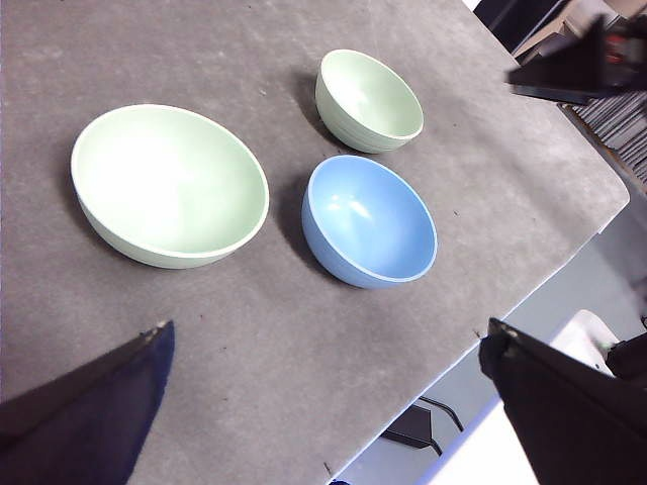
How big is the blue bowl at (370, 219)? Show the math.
Actual size: about 13.2 cm
Edges: (302, 207), (437, 241)
Apparent size = sqrt((437 - 302)^2 + (241 - 207)^2) = 139 px
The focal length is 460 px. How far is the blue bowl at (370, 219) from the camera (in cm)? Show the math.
Depth = focal length * actual size / apparent size = 460 * 13.2 / 139 = 43.7 cm
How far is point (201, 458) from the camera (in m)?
0.08
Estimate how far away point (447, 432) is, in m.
0.09
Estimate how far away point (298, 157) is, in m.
0.49
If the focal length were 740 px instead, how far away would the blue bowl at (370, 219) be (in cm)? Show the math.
Depth = focal length * actual size / apparent size = 740 * 13.2 / 139 = 70.3 cm
